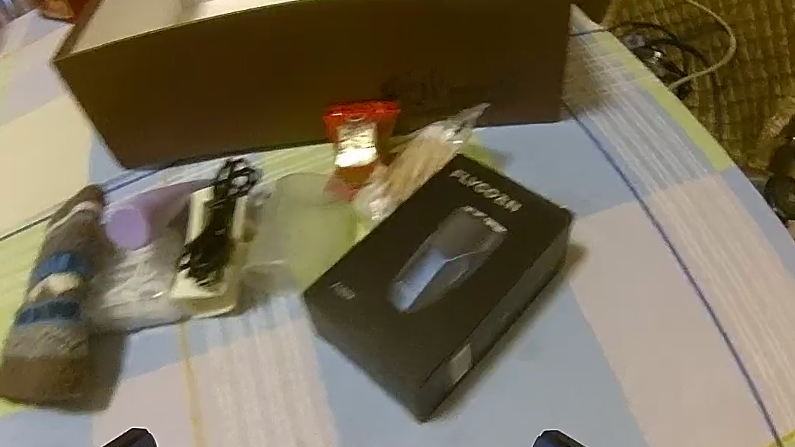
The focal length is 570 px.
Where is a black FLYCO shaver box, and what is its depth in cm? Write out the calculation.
Position in the image: (437, 282)
Opposite edges: (385, 220), (506, 328)
Apparent span = sqrt((506 - 385)^2 + (328 - 220)^2) = 162 px
True span ≈ 8.3 cm
Distance = focal length * true span / apparent span = 570 * 8.3 / 162 = 29.2 cm
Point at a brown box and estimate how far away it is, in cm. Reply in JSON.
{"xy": [466, 30], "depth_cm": 30.8}
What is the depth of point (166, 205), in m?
0.332
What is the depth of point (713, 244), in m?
0.297
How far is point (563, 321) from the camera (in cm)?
29.4
